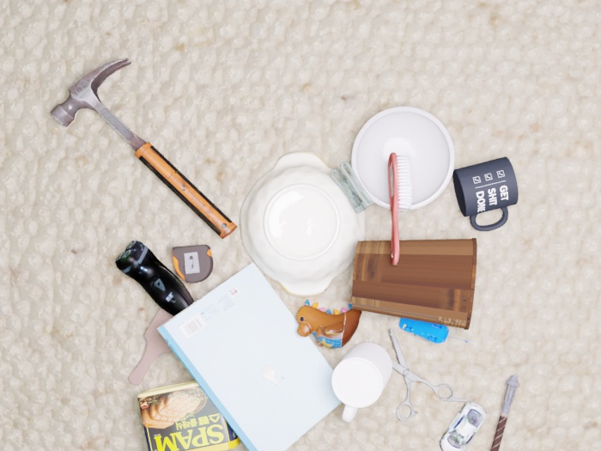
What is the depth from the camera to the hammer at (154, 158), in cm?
117.1
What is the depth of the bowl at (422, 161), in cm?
116.1
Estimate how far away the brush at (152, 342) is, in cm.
119.8
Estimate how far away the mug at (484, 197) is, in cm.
115.7
